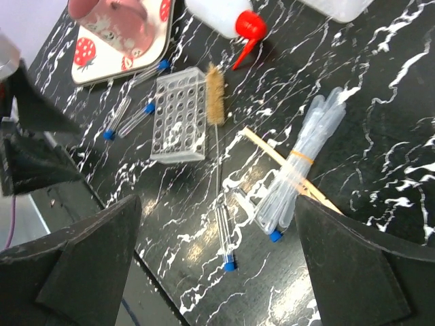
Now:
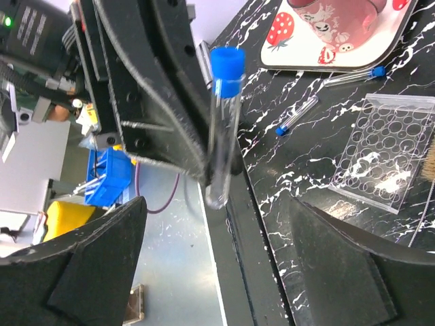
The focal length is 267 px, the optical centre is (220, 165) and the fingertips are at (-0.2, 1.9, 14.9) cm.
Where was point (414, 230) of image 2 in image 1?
[217, 165]
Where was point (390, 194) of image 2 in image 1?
[196, 146]
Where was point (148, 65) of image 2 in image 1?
out of view
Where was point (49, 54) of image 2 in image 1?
out of view
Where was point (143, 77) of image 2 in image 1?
out of view
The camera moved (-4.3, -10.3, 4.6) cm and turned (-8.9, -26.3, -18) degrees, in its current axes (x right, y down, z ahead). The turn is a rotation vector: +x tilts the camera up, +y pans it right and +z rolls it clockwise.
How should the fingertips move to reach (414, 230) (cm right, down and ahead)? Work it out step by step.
In image 1: (217, 165)
Lens distortion: small
Without the rotation = (217, 165) rotated by (8.9, 26.3, 18) degrees = (354, 141)
Shift in y = 141 - 230 = -89 px
Pixels from centre = 141 - 165 = -24 px
Depth = (focal length * move down - pixels from centre * move ahead) / shift = (267 * (-10.3) - (-24) * 4.6) / (-89) = (-2750.1 - (-110.4)) / (-89) = -2639.7 / (-89) = 29.7 cm
Right of the camera ≈ 22.0 cm
Down from the camera ≈ 7.3 cm
From the fingertips = (right, down, depth) - fingertips = (22.0, 7.3, 29.7) - (-0.2, 1.9, 14.9) = (22.2, 5.4, 14.8) cm
Between the fingers? no
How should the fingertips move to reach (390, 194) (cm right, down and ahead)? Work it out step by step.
In image 1: (196, 146)
Lens distortion: small
Without the rotation = (196, 146) rotated by (8.9, 26.3, 18) degrees = (338, 114)
Shift in y = 114 - 194 = -80 px
Pixels from centre = 114 - 165 = -51 px
Depth = (focal length * move down - pixels from centre * move ahead) / shift = (267 * (-10.3) - (-51) * 4.6) / (-80) = (-2750.1 - (-234.6)) / (-80) = -2515.5 / (-80) = 31.4 cm
Right of the camera ≈ 20.2 cm
Down from the camera ≈ 3.4 cm
From the fingertips = (right, down, depth) - fingertips = (20.2, 3.4, 31.4) - (-0.2, 1.9, 14.9) = (20.4, 1.5, 16.5) cm
Between the fingers? no
